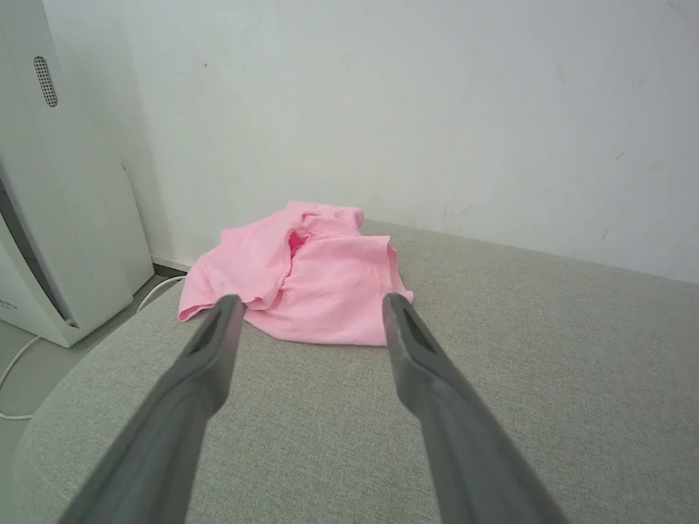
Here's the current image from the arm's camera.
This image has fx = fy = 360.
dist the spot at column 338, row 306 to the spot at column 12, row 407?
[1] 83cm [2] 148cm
[1]

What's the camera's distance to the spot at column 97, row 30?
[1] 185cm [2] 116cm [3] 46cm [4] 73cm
[4]

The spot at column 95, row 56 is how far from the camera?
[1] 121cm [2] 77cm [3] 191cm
[2]

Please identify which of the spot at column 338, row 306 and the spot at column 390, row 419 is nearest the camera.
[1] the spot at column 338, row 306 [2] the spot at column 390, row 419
[2]

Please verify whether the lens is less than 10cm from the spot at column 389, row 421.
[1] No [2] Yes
[1]

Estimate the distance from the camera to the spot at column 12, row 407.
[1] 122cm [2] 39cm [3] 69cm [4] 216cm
[3]

